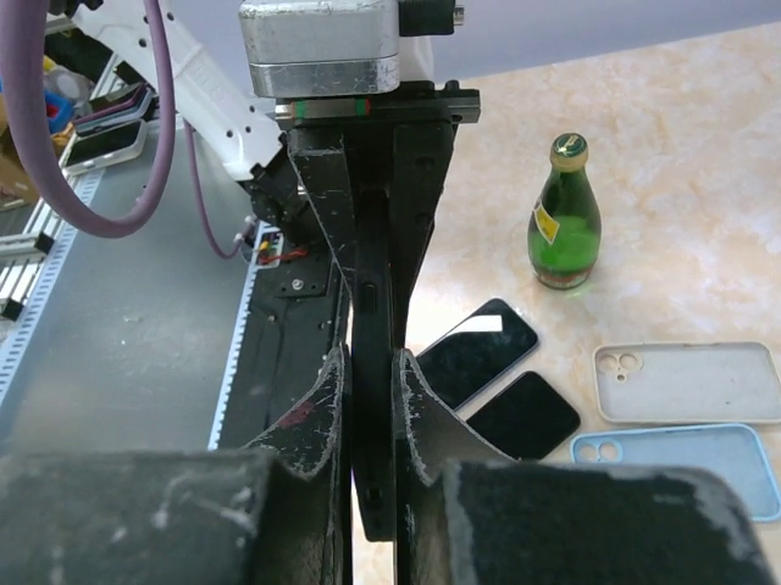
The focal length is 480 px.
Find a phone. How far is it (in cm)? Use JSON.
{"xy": [492, 340], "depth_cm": 49.8}
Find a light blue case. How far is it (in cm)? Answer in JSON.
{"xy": [725, 450], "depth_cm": 40.0}
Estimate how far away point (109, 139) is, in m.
0.831
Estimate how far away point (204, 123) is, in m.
0.462
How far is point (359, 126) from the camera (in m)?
0.178
